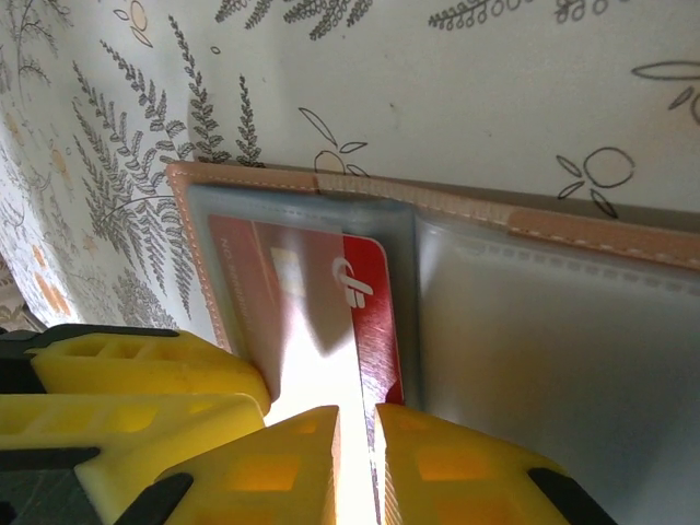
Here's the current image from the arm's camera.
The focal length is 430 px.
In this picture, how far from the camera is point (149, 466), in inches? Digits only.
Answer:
3.4
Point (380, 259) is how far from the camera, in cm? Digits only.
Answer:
7.3
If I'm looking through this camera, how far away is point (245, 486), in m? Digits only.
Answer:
0.062
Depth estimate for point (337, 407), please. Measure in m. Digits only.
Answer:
0.088
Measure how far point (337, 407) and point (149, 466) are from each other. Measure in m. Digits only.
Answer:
0.040
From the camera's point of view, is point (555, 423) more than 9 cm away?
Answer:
no
